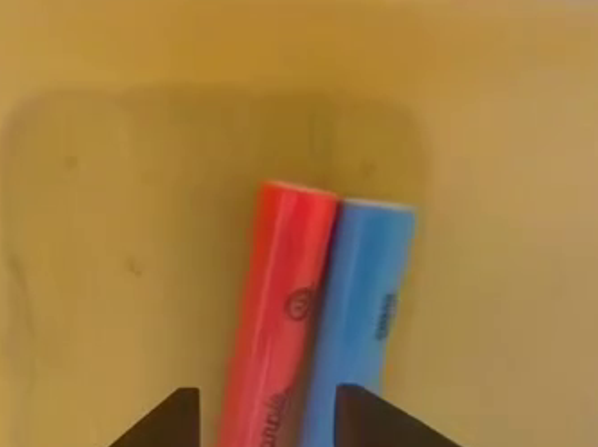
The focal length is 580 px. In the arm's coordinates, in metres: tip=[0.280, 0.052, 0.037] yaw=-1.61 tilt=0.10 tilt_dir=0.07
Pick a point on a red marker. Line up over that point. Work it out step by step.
Red marker: pixel (263, 395)
Spot straight below the gripper: (262, 352)
Offset right in the picture ≈ 0.000 m
Offset up in the picture ≈ -0.011 m
Picture right, in the arm's axes = (cos(yaw), sin(yaw)) = (cos(-1.61), sin(-1.61)) = (-0.039, -0.999)
Picture up, in the arm's axes = (-sin(yaw), cos(yaw)) = (0.999, -0.039)
Move = offset right × picture right + offset up × picture up = 0.000 × (-0.039, -0.999) + (-0.011) × (0.999, -0.039) = (-0.011, 0.000) m
Target = tip + move = (0.280, 0.052) + (-0.011, 0.000) = (0.269, 0.052) m
Distance to move = √((-0.011)² + 0.000²) = 0.011 m
Lined up to begin with (within 0.02 m)? 0.011 < 0.02, so yes
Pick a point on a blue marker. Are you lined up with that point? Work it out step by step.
Blue marker: pixel (352, 316)
Spot straight below the gripper: (262, 352)
Offset right in the picture ≈ 0.022 m
Offset up in the picture ≈ 0.008 m
Picture right, in the arm's axes = (cos(yaw), sin(yaw)) = (cos(-1.61), sin(-1.61)) = (-0.039, -0.999)
Picture up, in the arm's axes = (-sin(yaw), cos(yaw)) = (0.999, -0.039)
Move = offset right × picture right + offset up × picture up = 0.022 × (-0.039, -0.999) + 0.008 × (0.999, -0.039) = (0.007, -0.022) m
Target = tip + move = (0.280, 0.052) + (0.007, -0.022) = (0.287, 0.030) m
Distance to move = √(0.007² + (-0.022)²) = 0.023 m
Lined up (within 0.02 m)? 0.023 ≥ 0.02, so no
